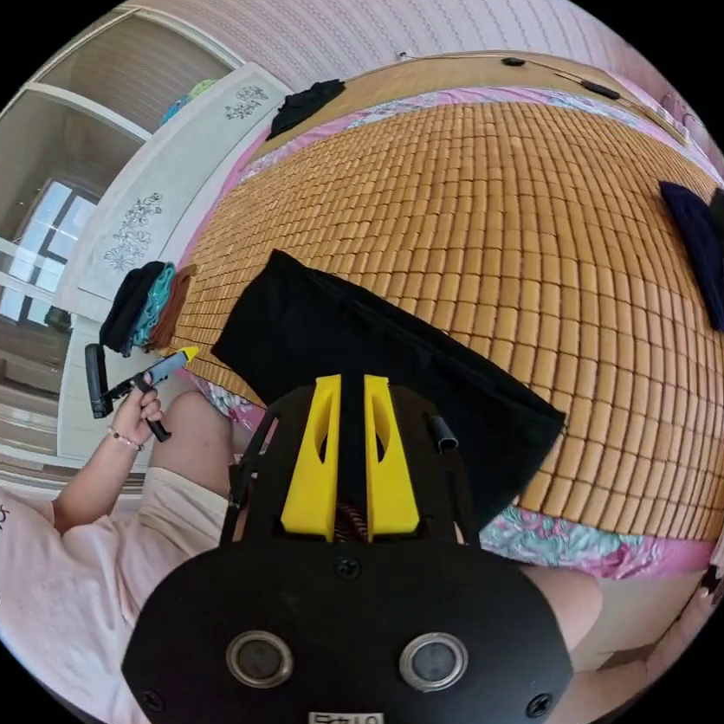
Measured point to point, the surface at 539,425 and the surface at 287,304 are 0.465 m apart.
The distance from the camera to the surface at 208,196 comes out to 1.108 m.
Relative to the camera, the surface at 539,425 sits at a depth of 0.230 m.
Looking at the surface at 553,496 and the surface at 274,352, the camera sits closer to the surface at 553,496.
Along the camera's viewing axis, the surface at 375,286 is 0.403 m out.
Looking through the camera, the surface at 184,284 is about 0.805 m away.
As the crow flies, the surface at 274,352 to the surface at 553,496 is 0.490 m.
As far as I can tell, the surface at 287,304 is 0.470 m from the camera.
